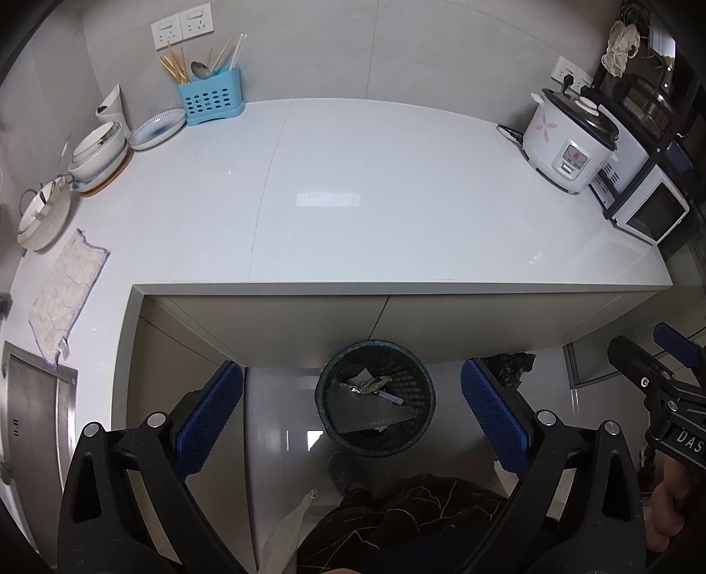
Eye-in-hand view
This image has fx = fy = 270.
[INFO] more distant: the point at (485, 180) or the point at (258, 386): the point at (258, 386)
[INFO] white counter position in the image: (397, 212)
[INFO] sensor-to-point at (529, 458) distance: 53 mm
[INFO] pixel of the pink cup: no pink cup in view
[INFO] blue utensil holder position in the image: (210, 99)
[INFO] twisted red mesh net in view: no
